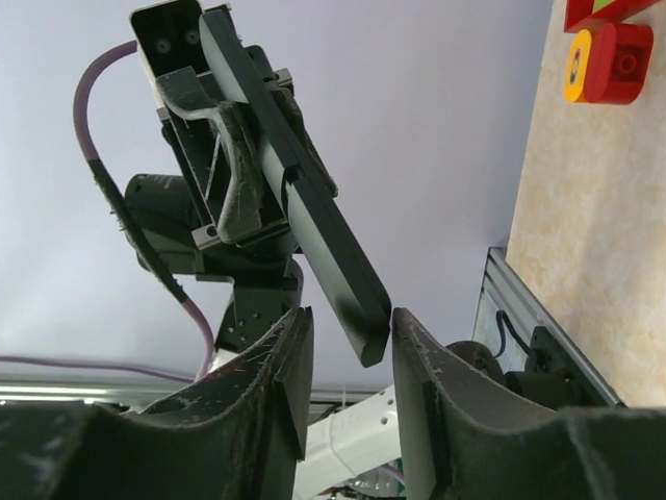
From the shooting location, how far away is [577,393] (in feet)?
1.35

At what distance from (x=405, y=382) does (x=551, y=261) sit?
45.9cm

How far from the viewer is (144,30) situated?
0.26 meters

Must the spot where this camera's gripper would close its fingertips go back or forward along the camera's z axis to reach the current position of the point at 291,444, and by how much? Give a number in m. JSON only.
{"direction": "back", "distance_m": 0.049}

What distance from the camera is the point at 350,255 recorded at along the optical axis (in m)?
0.13

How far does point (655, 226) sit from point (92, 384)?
85.1 centimetres

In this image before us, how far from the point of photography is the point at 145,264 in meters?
0.32

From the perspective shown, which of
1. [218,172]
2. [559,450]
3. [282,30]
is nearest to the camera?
[559,450]

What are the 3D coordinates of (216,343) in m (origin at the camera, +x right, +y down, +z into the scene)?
(-0.091, 0.074, 0.362)

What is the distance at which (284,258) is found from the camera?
1.137 feet

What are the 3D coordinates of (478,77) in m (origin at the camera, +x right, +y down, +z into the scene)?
(0.200, -0.237, 0.606)

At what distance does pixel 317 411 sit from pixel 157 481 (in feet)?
2.60

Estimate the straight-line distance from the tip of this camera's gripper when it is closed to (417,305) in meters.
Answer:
0.62

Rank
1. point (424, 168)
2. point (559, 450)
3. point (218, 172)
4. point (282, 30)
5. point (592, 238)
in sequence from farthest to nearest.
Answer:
point (424, 168)
point (282, 30)
point (592, 238)
point (218, 172)
point (559, 450)

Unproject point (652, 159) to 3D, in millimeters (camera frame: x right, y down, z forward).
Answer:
(253, -71, 337)

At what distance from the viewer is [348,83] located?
617mm

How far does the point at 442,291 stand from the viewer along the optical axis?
2.409ft

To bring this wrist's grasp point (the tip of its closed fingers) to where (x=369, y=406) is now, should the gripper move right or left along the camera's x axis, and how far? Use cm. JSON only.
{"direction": "right", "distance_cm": 3.2}

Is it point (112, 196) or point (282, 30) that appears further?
point (282, 30)

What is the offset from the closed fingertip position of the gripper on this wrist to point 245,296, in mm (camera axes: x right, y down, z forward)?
(-69, 12, 183)

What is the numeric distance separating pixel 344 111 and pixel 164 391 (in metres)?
0.56

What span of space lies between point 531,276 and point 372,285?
19.09 inches

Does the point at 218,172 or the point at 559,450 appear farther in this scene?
the point at 218,172

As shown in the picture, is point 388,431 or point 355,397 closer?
point 388,431

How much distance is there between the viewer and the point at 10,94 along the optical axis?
63.8cm

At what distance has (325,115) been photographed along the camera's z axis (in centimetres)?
63.5

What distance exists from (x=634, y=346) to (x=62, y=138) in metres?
0.74
